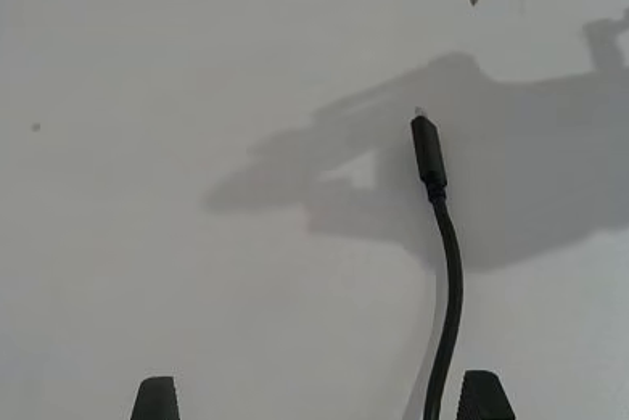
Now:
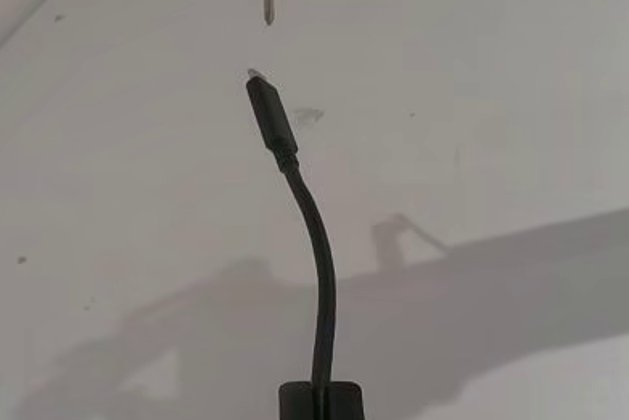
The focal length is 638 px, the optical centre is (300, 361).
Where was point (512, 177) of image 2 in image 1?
[586, 18]
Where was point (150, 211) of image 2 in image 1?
[171, 71]
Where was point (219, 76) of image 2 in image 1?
out of view
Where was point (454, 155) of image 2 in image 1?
out of view
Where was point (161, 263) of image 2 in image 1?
[183, 126]
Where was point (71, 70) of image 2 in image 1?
out of view
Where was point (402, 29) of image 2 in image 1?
out of view
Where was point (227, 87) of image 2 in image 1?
out of view
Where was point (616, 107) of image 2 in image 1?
out of view
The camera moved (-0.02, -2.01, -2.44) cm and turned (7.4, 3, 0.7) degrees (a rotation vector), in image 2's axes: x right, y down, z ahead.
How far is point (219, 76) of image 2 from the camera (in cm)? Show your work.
Match in image 1: out of view, so can't triangulate
Depth ≈ 42.8 cm
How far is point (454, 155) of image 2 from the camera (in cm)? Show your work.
Match in image 1: out of view, so can't triangulate
Depth ≈ 33.4 cm
